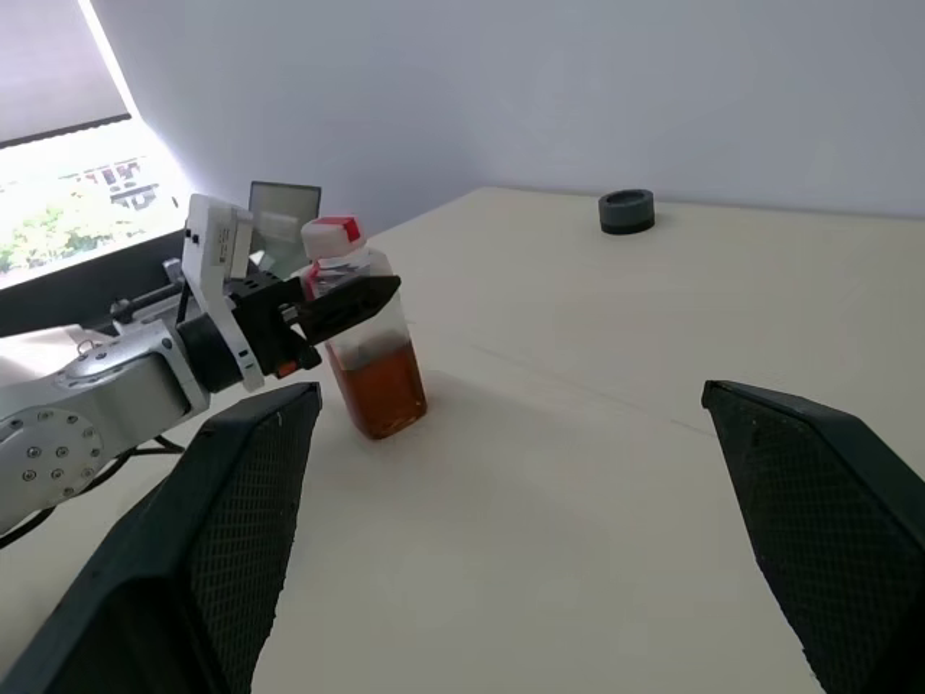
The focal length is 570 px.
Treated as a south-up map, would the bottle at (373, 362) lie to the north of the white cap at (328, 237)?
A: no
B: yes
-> B: yes
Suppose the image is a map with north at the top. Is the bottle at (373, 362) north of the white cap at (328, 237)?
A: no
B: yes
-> A: no
